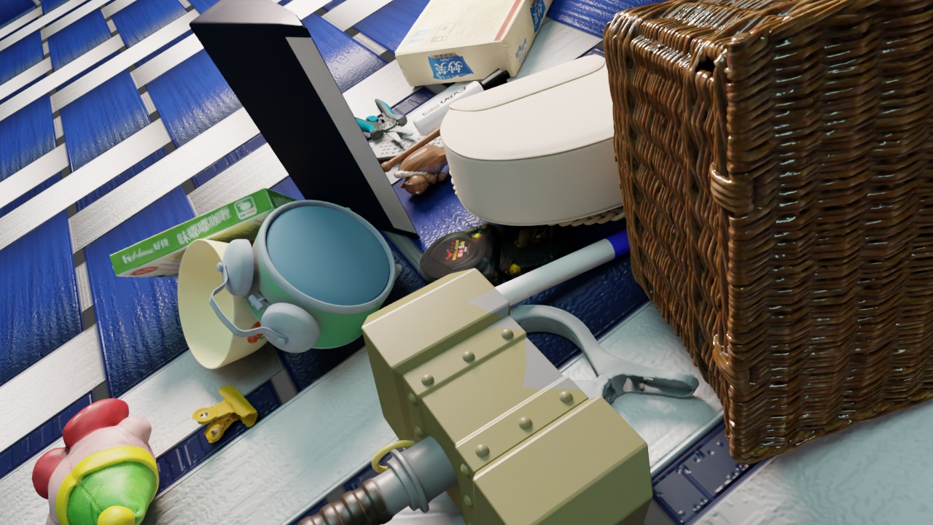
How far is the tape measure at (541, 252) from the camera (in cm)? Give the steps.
Opposite edges: (500, 245), (574, 245)
True span parallel to the image plane ≈ 6.4 cm
Apparent span = 574 − 500 = 74 px
Focal length ≈ 670 px
Distance = focal length × true span / apparent span = 670 × 6.4 / 74 = 57.9 cm
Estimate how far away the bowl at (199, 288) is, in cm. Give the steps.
Opposite edges: (189, 244), (236, 361)
True span parallel to the image plane ≈ 11.8 cm
Apparent span = √((236 − 189)² + (361 − 244)²) = 126 px
Distance = focal length × true span / apparent span = 670 × 11.8 / 126 = 62.7 cm
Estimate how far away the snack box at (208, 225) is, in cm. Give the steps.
Opposite edges: (117, 275), (294, 199)
True span parallel to the image plane ≈ 19.8 cm
Apparent span = √((294 − 117)² + (275 − 199)²) = 193 px
Distance = focal length × true span / apparent span = 670 × 19.8 / 193 = 68.7 cm
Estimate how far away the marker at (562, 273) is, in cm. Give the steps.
Opposite edges: (503, 296), (628, 239)
True span parallel to the image plane ≈ 11.1 cm
Apparent span = √((628 − 503)² + (296 − 239)²) = 137 px
Distance = focal length × true span / apparent span = 670 × 11.1 / 137 = 54.3 cm
